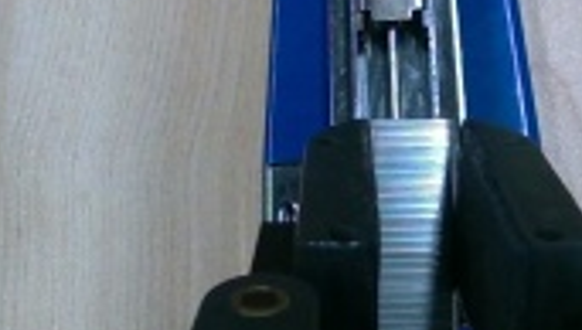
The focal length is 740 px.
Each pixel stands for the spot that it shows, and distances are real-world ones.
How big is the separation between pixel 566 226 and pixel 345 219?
2.3cm

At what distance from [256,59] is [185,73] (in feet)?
0.055

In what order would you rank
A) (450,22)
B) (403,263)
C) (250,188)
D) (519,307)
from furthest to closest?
(250,188)
(450,22)
(403,263)
(519,307)

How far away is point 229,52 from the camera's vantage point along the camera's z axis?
0.563ft

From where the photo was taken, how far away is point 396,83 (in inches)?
5.35

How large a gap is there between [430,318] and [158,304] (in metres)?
0.081

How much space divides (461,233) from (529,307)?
24 mm

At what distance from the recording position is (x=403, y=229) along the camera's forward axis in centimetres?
9.8

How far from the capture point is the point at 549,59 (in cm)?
15.8

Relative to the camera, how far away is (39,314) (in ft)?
0.546

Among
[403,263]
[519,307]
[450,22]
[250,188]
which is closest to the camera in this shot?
[519,307]

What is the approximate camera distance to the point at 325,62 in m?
0.154

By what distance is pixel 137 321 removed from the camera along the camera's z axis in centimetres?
16.2

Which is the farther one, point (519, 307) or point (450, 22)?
point (450, 22)

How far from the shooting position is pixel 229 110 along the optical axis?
0.169 metres

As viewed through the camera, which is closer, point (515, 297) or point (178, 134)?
point (515, 297)

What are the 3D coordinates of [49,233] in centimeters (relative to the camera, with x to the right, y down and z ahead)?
(-5.3, 1.5, 17.0)

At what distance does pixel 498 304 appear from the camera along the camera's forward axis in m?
0.079

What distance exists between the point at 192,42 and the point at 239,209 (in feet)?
0.135

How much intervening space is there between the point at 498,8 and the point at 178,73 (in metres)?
0.073

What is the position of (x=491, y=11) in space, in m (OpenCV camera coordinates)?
(0.042, -0.032, 0.149)

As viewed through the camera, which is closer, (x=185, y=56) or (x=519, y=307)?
(x=519, y=307)

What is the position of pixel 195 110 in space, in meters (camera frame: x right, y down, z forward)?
(-0.021, -0.012, 0.170)
